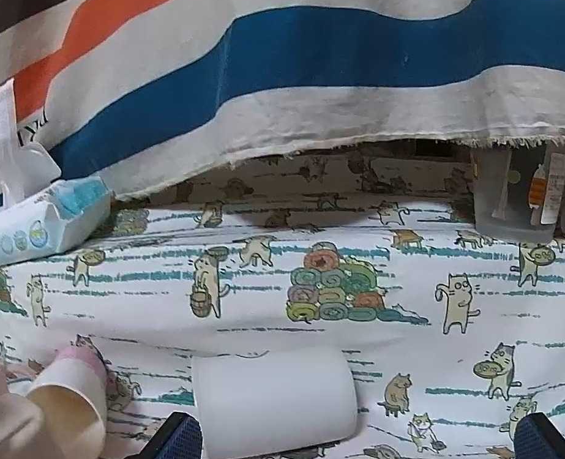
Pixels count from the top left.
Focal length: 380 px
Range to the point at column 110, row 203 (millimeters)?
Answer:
430 mm
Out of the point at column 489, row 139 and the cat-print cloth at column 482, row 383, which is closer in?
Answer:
the point at column 489, row 139
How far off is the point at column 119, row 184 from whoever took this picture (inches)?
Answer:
16.1 in
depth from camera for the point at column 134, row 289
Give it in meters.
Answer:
0.306 m
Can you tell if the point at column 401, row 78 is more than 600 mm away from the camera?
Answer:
nope
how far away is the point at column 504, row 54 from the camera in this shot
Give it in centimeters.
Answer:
20.2 cm
